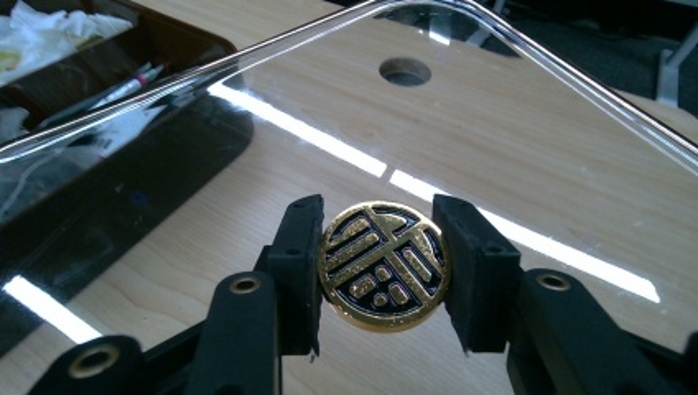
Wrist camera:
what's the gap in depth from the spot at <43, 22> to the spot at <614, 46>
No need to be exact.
~1316mm

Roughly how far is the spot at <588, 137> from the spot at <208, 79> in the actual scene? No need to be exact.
~304mm

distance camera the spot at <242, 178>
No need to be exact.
~255mm

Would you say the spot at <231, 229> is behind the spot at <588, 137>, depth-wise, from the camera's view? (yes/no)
no

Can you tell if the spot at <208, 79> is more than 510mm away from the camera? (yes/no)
no

